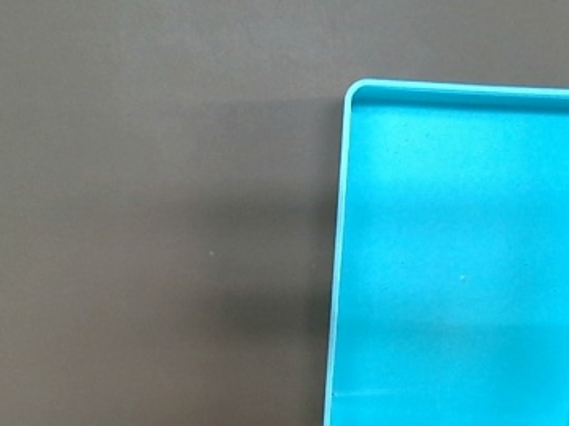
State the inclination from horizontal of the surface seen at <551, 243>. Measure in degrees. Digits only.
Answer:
1
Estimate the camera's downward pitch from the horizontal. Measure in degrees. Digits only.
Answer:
80
